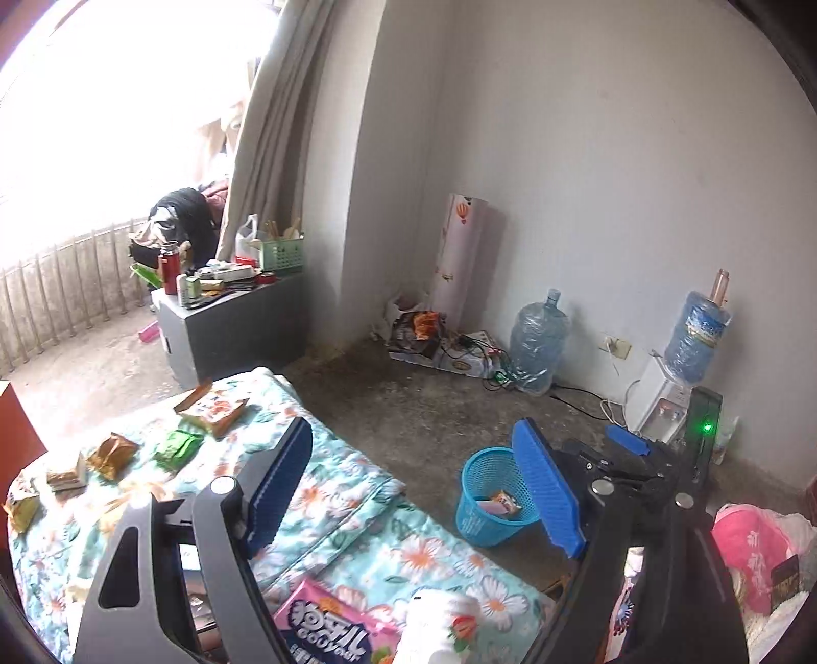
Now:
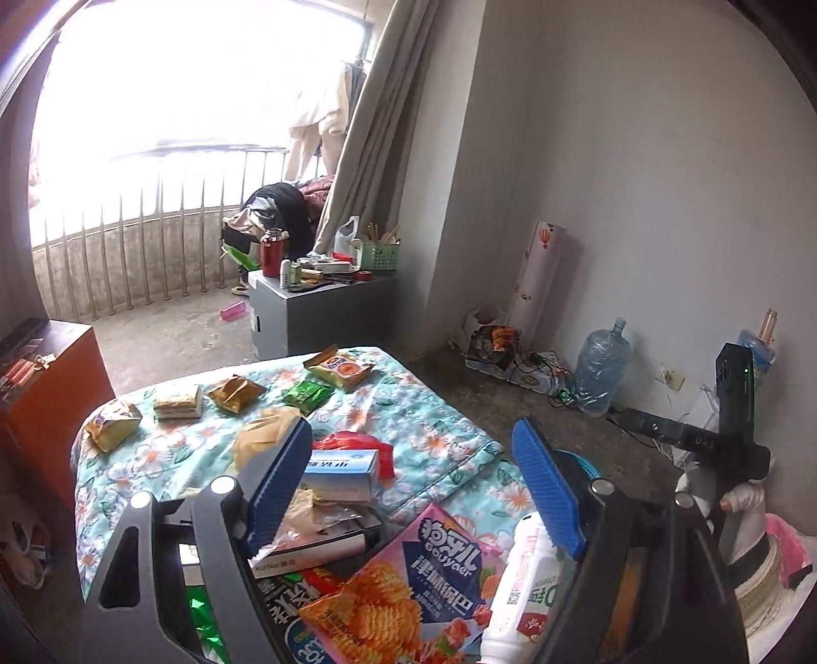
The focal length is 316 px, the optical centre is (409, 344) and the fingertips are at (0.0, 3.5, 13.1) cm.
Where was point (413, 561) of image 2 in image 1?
[289, 647]
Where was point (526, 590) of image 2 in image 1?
out of view
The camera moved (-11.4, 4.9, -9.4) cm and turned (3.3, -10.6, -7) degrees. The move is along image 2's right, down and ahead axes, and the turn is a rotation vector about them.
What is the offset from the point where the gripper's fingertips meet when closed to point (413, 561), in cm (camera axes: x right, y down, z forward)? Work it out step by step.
Same point in image 1: (289, 647)
Lens distortion: too large to triangulate
Depth by eye ≈ 25.4 cm
Right of the camera ≈ 0.4 cm
Down from the camera ≈ 21.0 cm
Offset = (right, down, depth) − fingertips = (0.4, 21.0, 25.4) − (0.0, 3.5, 13.1) = (0.4, 17.5, 12.3) cm
Between the fingers? no
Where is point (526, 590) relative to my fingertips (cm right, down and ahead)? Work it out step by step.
Same point in image 1: out of view, so can't triangulate
Depth by eye ≈ 21.2 cm
Right of the camera ≈ 10.9 cm
Down from the camera ≈ 22.9 cm
Offset = (right, down, depth) − fingertips = (10.9, 22.9, 21.2) − (0.0, 3.5, 13.1) = (10.9, 19.4, 8.1) cm
Between the fingers? no
